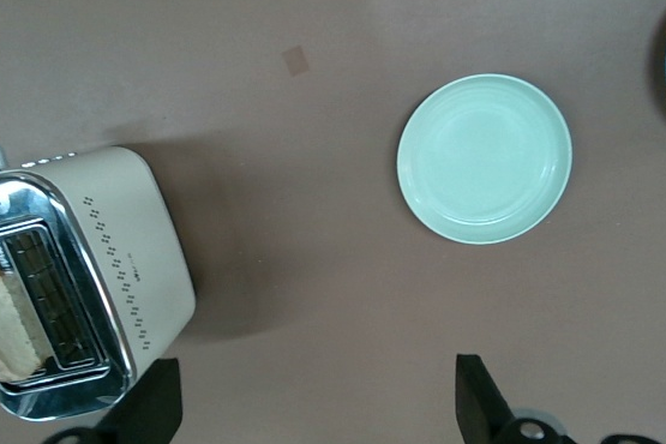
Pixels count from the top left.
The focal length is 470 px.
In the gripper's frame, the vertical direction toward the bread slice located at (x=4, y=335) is down.
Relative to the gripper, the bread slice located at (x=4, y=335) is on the left.
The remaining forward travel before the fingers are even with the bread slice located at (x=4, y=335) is 0.240 metres.
